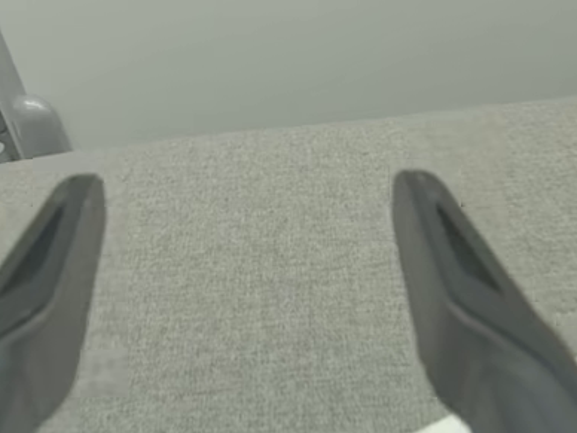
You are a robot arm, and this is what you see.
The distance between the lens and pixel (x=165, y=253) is 24.5 cm.
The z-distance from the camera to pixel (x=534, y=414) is 7.6 cm.
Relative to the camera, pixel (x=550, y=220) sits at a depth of 23.6 cm.
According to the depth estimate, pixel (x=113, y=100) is 54.2 cm from the camera.
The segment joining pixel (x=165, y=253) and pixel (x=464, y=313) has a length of 17.1 cm.
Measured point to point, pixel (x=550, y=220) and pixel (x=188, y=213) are 12.0 cm apart.
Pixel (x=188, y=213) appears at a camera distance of 26.1 cm.
